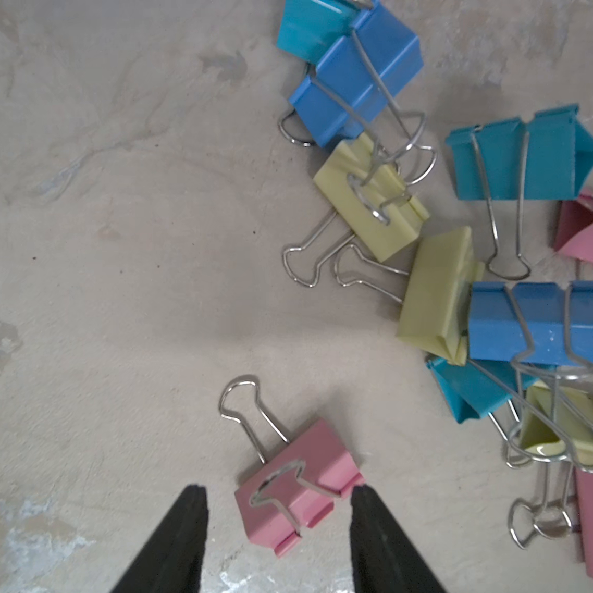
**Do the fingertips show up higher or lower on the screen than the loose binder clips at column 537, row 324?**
Lower

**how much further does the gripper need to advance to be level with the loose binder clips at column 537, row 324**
Around 6.0 centimetres

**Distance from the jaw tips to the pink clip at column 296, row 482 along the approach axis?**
Around 4.1 centimetres

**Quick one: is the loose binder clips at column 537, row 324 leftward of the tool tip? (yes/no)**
No

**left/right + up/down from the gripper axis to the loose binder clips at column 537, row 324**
10.0 centimetres right and 2.1 centimetres up

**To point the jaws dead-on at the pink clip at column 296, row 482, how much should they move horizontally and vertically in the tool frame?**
0.6 centimetres right and 4.1 centimetres down

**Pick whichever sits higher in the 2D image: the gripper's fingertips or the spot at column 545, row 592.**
The gripper's fingertips

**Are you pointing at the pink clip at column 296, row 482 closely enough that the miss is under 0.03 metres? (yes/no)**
No

